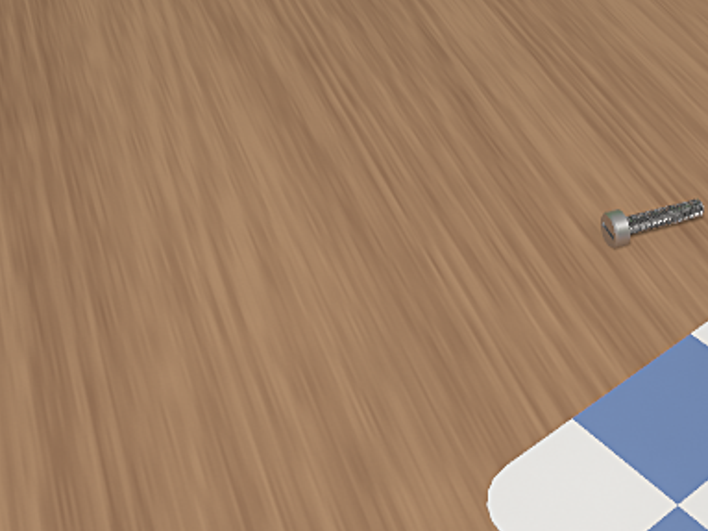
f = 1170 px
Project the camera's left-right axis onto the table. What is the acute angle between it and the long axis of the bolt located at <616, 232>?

17°

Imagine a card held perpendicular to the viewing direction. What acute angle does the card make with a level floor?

48°

